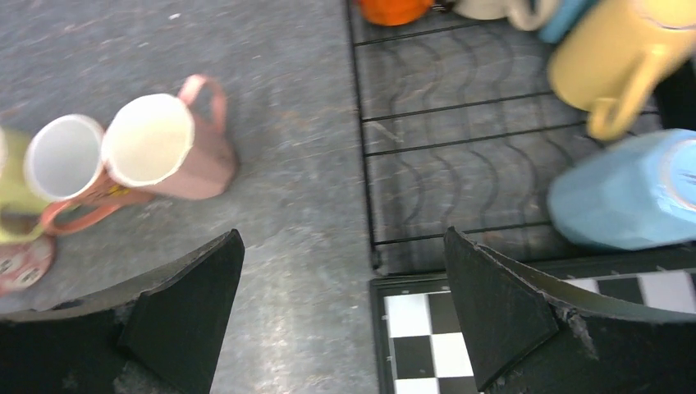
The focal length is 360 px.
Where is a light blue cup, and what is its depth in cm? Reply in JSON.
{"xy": [622, 199], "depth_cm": 23.3}
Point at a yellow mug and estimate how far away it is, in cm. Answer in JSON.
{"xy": [629, 43], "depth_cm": 25.8}
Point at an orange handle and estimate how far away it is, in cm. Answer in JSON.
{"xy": [64, 229], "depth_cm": 35.9}
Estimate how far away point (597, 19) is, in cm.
27.7
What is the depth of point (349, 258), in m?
0.370
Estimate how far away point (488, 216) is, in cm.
33.5
